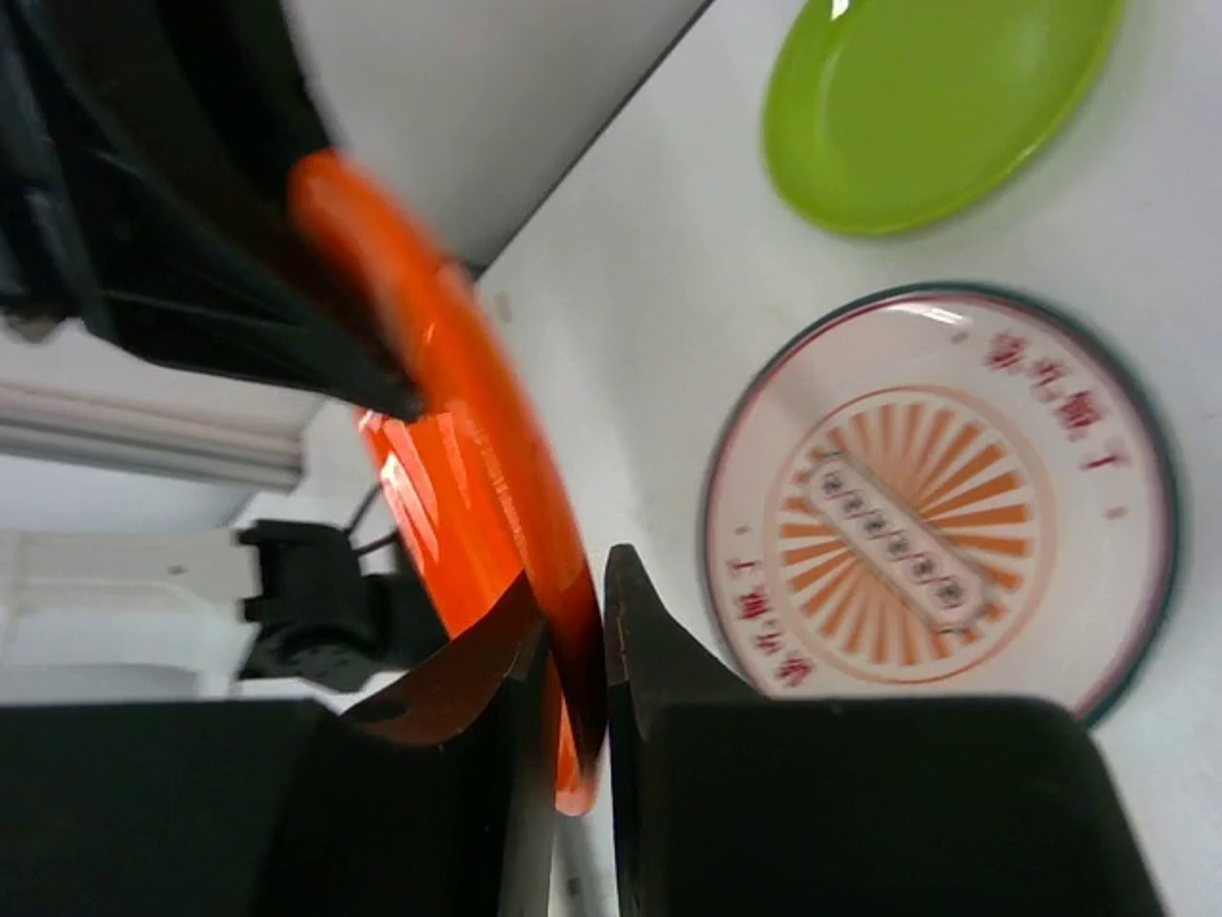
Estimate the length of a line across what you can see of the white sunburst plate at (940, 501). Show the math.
Real size ~ 17.3 cm
Opposite edges: (709, 478), (1175, 512)
Size in the image = sqrt((1175 - 709)**2 + (512 - 478)**2) = 467 px
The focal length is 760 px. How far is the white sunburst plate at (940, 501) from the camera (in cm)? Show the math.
Distance = focal length * real size / size in the image = 760 * 17.3 / 467 = 28.2 cm
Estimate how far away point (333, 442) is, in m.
0.719
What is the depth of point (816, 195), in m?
0.339
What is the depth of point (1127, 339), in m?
0.246
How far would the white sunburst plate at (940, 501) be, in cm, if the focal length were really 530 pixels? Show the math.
Distance = focal length * real size / size in the image = 530 * 17.3 / 467 = 19.6 cm
